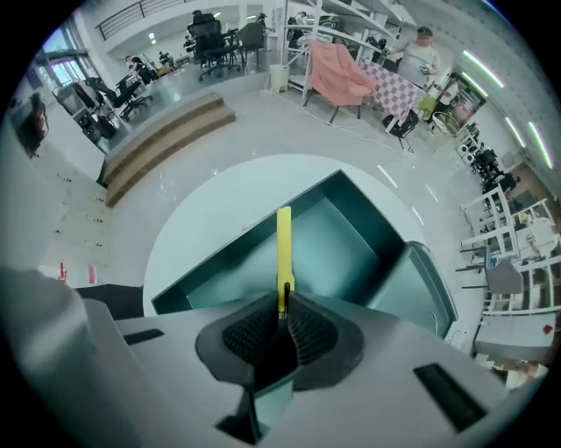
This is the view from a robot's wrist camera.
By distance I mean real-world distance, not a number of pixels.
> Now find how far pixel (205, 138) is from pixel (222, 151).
0.39m
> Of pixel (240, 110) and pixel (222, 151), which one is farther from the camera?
Pixel (240, 110)
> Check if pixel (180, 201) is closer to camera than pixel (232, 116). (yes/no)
Yes
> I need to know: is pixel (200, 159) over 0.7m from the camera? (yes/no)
Yes
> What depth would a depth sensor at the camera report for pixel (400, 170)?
1.32m
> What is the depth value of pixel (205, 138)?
1.24m
